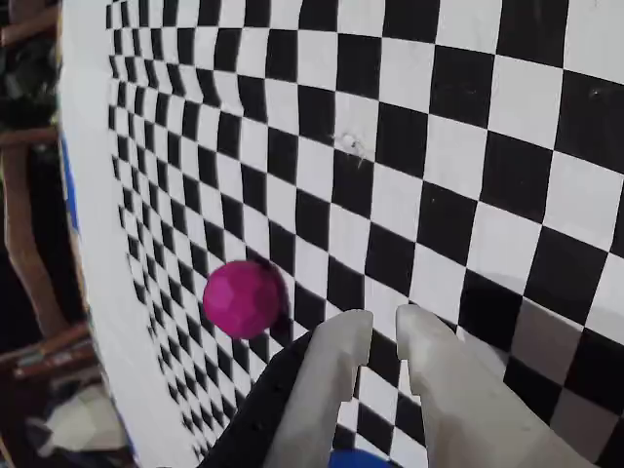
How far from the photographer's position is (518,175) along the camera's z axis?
0.428ft

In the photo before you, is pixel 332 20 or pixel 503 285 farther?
pixel 332 20

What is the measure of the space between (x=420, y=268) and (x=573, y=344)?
0.056 m

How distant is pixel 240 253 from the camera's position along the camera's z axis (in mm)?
252

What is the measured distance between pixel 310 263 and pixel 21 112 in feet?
2.950

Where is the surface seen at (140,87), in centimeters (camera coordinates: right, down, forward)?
(-13.5, -9.2, 30.9)

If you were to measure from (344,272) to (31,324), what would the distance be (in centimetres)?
121.6

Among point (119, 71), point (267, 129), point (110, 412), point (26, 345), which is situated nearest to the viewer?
point (267, 129)

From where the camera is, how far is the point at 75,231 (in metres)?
0.560

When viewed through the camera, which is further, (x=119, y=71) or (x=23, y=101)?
(x=23, y=101)

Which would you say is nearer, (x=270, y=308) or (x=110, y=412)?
(x=270, y=308)

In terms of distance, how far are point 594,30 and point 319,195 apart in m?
0.118

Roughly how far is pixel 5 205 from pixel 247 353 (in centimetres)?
66.3

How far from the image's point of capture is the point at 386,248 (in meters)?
0.174

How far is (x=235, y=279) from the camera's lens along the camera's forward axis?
0.694ft

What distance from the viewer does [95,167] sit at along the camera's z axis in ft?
1.396

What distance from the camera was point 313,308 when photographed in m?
0.214

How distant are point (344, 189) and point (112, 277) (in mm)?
366

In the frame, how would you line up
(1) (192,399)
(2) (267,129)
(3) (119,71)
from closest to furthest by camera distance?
(2) (267,129), (3) (119,71), (1) (192,399)

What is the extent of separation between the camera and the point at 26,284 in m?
0.704

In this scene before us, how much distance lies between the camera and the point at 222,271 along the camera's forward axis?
0.706 ft

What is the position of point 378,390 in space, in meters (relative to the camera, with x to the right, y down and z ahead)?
(0.011, 0.061, 0.198)

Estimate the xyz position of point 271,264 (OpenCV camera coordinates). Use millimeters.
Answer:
(-35, 15, 232)
